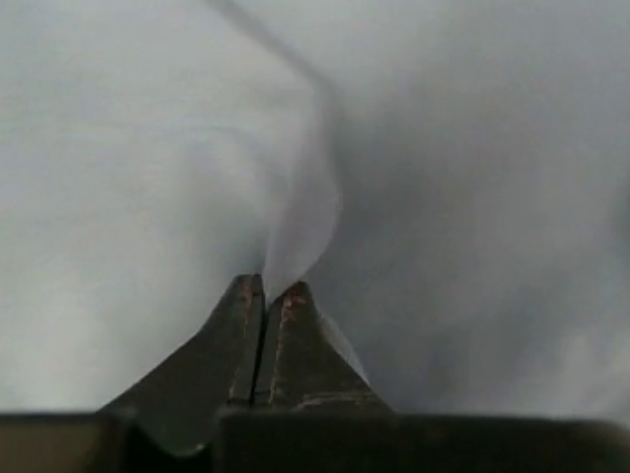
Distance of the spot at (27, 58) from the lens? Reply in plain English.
From the viewpoint of this photo, the spot at (27, 58) is 158 mm away.
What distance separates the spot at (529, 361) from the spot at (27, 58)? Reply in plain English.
A string stretched from the spot at (529, 361) to the spot at (27, 58) would measure 140 mm.
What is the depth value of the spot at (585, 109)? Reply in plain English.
In camera coordinates, the spot at (585, 109) has a depth of 165 mm.
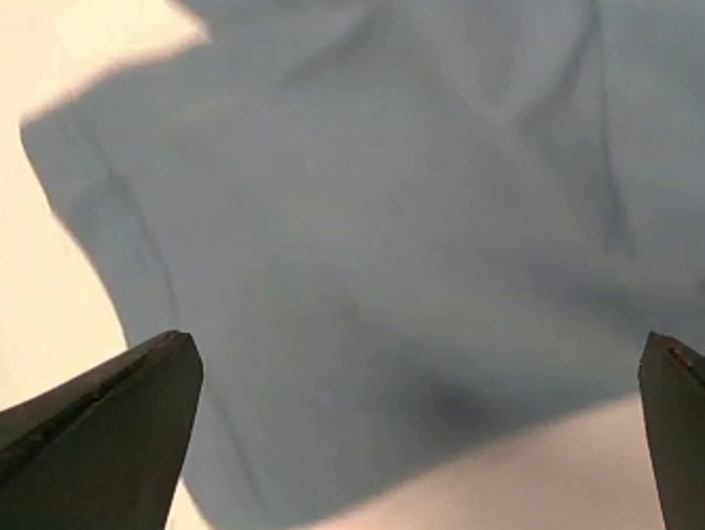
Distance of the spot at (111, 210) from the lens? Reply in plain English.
From the viewpoint of this photo, the spot at (111, 210) is 294 mm away.
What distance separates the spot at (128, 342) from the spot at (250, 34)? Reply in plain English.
A string stretched from the spot at (128, 342) to the spot at (250, 34) would measure 117 mm.
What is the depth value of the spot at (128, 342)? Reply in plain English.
In camera coordinates, the spot at (128, 342) has a depth of 302 mm.
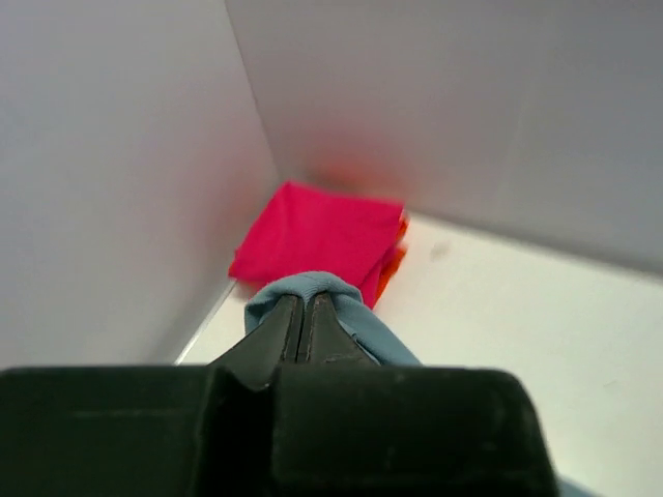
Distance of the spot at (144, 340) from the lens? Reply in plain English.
From the viewpoint of this photo, the spot at (144, 340) is 546 mm away.
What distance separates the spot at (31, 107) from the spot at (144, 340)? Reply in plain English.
A string stretched from the spot at (31, 107) to the spot at (144, 340) would measure 314 mm.
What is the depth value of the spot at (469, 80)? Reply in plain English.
In camera coordinates, the spot at (469, 80) has a depth of 451 mm.
